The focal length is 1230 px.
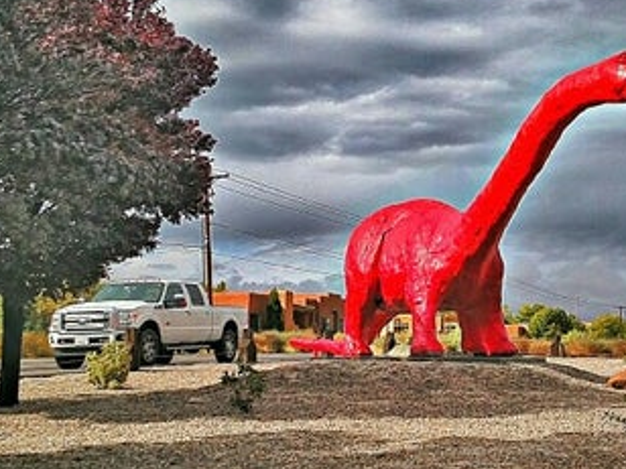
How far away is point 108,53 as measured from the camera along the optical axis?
44.8ft

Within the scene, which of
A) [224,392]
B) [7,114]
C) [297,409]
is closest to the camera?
[7,114]

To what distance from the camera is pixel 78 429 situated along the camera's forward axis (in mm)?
13608

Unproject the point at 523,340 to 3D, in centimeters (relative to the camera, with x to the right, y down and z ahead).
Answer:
(642, 323, 3725)

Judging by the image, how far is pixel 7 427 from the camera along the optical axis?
1402 cm

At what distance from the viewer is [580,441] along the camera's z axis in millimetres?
11322

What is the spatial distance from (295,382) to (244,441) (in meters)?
5.28

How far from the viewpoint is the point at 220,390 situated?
59.4 feet

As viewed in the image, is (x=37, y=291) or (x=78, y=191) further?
(x=37, y=291)

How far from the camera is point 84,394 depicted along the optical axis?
18319 mm

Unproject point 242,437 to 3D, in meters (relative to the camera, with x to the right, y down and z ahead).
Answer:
(-0.68, 2.00, 12.24)

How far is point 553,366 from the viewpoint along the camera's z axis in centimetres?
2000

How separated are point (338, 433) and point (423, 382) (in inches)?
180

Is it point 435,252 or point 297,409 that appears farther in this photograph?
point 435,252

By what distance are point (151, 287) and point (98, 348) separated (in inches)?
80.9

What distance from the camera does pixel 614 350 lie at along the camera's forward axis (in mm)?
35405

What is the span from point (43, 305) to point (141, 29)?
91.3 ft

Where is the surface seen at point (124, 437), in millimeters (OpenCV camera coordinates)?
(-1883, 2048, 12626)

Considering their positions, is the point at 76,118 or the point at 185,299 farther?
the point at 185,299

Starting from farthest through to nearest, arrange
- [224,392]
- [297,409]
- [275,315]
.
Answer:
[275,315] > [224,392] > [297,409]

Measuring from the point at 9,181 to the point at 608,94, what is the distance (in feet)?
24.1

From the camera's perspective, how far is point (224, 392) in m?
17.7

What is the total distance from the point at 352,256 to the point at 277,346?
20442 mm
